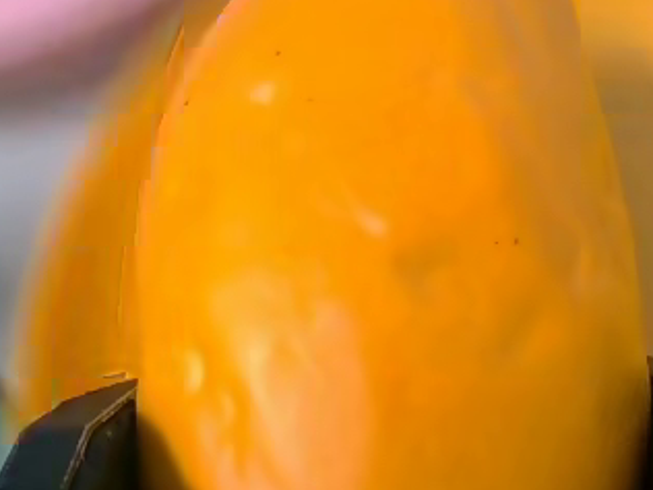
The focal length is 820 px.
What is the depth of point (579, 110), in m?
0.09
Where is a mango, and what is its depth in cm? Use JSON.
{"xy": [391, 354], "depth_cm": 7.0}
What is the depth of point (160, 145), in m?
0.09
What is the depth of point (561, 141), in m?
0.08
